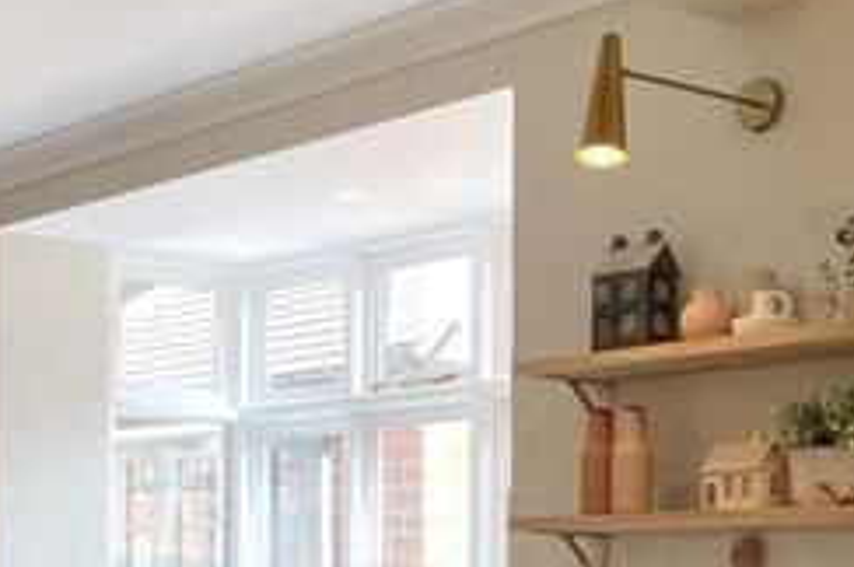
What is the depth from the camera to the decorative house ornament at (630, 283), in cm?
362.7
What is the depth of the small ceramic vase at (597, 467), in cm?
367.8
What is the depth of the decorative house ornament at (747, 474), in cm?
336.9
